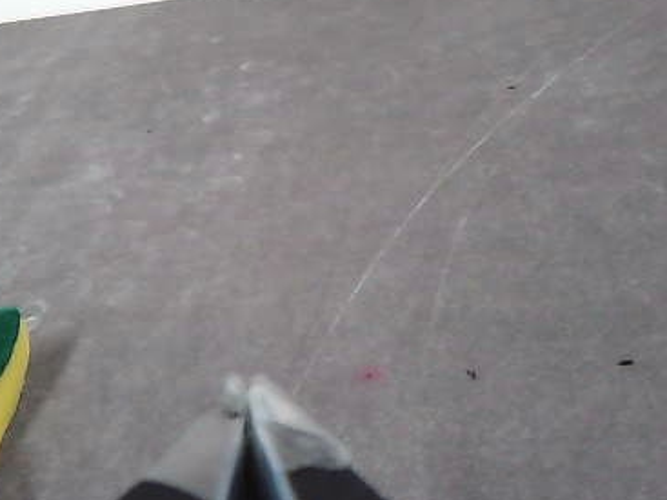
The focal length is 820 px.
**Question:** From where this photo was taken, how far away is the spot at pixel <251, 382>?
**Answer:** The depth is 31.4 cm.

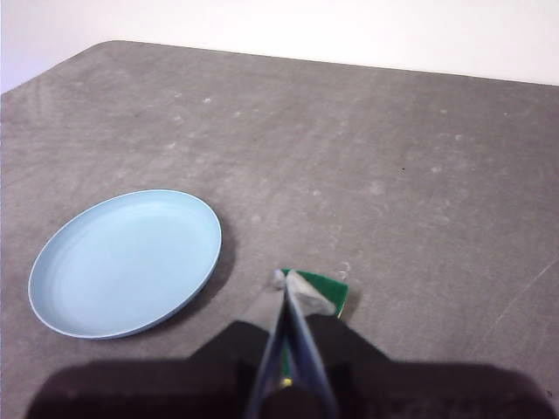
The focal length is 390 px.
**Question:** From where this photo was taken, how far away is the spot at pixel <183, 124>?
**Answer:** The depth is 64.6 cm.

